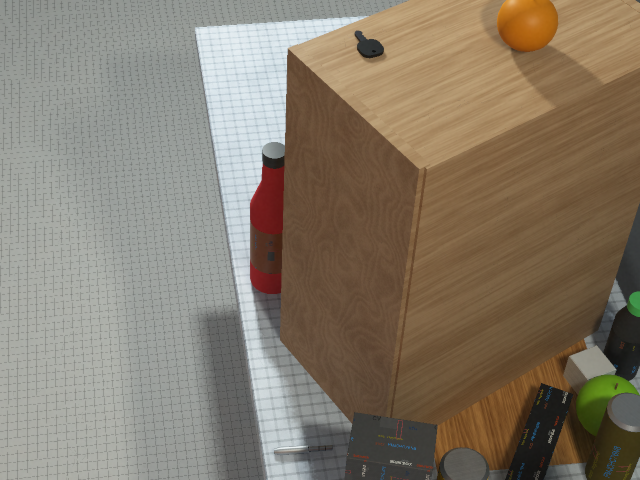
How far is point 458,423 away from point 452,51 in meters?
0.487

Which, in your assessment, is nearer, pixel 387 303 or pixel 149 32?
pixel 387 303

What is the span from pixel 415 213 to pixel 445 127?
87 mm

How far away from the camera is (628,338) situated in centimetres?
148.2

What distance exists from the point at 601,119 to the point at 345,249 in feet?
0.983

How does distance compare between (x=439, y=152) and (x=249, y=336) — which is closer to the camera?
(x=439, y=152)

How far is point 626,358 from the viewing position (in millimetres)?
1507

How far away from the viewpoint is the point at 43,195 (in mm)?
2774

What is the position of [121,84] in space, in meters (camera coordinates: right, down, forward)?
(-0.500, -0.392, 3.059)

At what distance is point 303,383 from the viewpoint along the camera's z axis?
1520 mm

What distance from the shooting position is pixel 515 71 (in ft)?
3.996

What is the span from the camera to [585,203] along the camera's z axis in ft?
4.420

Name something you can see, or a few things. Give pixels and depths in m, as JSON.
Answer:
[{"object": "cube", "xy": [587, 367], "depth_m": 1.501}, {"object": "bottle", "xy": [268, 222], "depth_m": 1.522}]

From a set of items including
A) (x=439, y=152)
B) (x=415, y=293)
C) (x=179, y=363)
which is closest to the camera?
(x=439, y=152)

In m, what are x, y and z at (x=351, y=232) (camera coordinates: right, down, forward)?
(0.033, -0.008, 1.276)

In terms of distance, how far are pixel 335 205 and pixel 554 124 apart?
0.243m

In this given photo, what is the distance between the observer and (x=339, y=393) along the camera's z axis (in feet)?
4.839

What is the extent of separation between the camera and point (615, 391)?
4.724 ft
